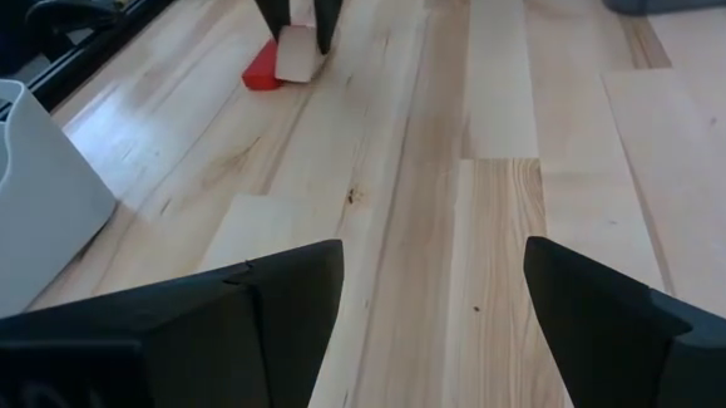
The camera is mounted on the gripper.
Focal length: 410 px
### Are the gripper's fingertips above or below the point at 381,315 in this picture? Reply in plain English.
The gripper's fingertips appear above the point at 381,315 in the picture.

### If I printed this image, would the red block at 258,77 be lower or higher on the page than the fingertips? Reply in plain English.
In the image, the red block at 258,77 appears higher than the fingertips.

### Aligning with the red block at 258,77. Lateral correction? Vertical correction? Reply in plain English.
The offset is 116 millimeters left and 28 millimeters up.

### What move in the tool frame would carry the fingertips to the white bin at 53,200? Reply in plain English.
The fingertips will meet the white bin at 53,200 after a gripper-frame move of 189 millimeters left, 23 millimeters down and 98 millimeters forward.

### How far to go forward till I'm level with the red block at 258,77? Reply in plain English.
226 millimeters along the approach axis.

